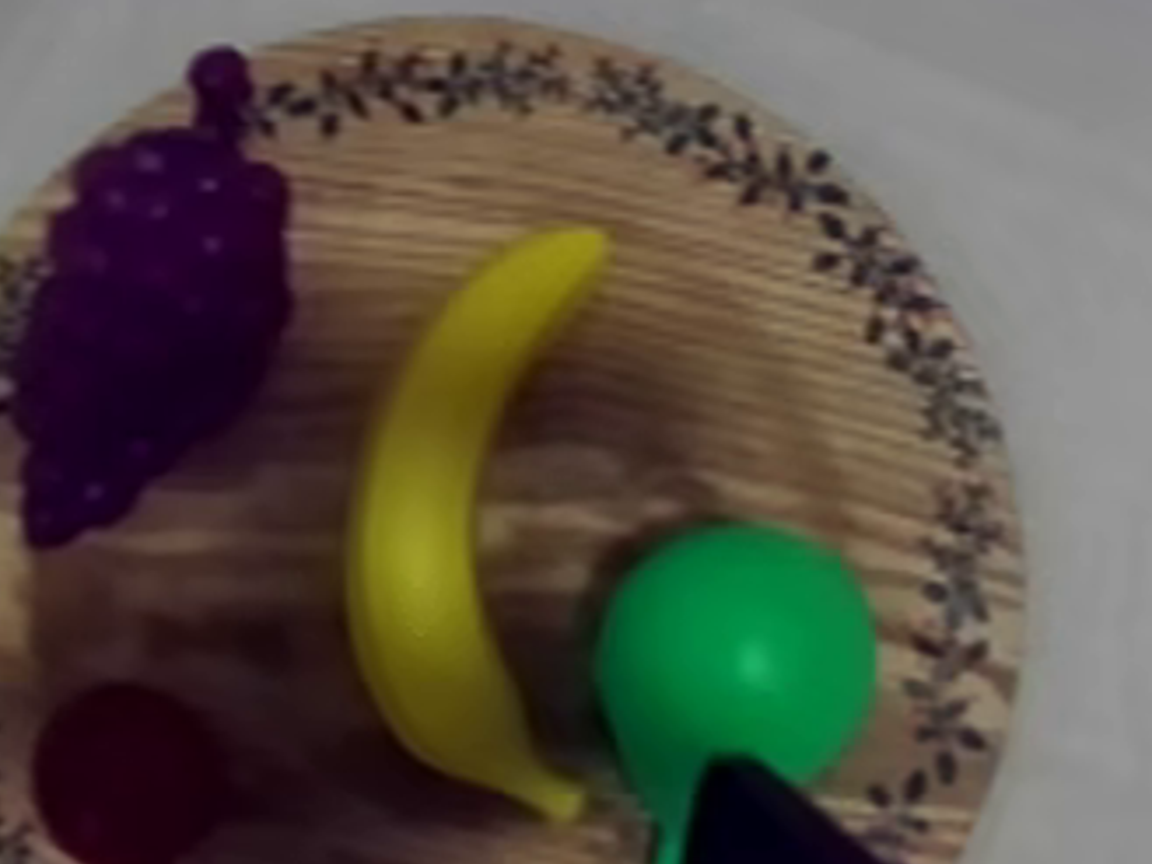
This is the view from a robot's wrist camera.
### To slide the yellow banana at (449, 547) toward the purple grapes at (152, 299), which way do I push it, right or left, from the camera's view?
Left

### In a copy of this image mirrored left-to-right, is the yellow banana at (449, 547) to the right or left of the small red fruit at (134, 774)?
Left

### If a tool sweeps the green pear at (740, 652) leftward in the camera image, does the green pear at (740, 652) get closer to the small red fruit at (134, 774)?
Yes

### A person facing toward the camera: which side of the green pear at (740, 652) is the purple grapes at (152, 299) on for them, right or left?
Right

